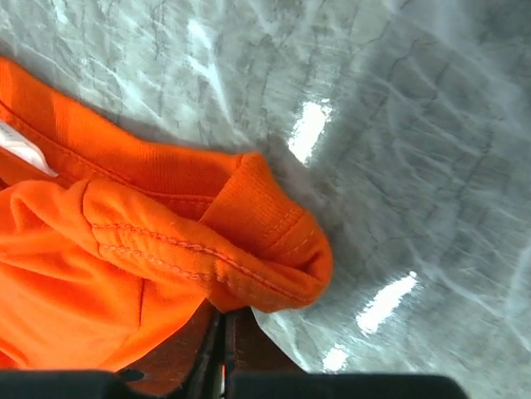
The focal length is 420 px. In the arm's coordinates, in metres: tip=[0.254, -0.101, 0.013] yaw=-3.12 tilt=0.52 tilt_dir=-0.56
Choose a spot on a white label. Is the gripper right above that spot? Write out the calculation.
White label: at (5, 136)
Going straight down, the gripper lands at: (232, 292)
Offset right in the picture: about -0.081 m
Offset up in the picture: about 0.052 m
Picture right, in the arm's axes = (cos(yaw), sin(yaw)) = (cos(-3.12), sin(-3.12)) = (-1.000, -0.022)
Picture up, in the arm's axes = (-sin(yaw), cos(yaw)) = (0.022, -1.000)
Move = offset right * picture right + offset up * picture up = -0.081 * (-1.000, -0.022) + 0.052 * (0.022, -1.000) = (0.082, -0.050) m
Goal = tip + move = (0.254, -0.101) + (0.082, -0.050) = (0.336, -0.151) m
Length of the move = sqrt(0.082^2 + (-0.050)^2) = 0.096 m
Lined up (within 0.02 m)? 0.096 >= 0.02, so no
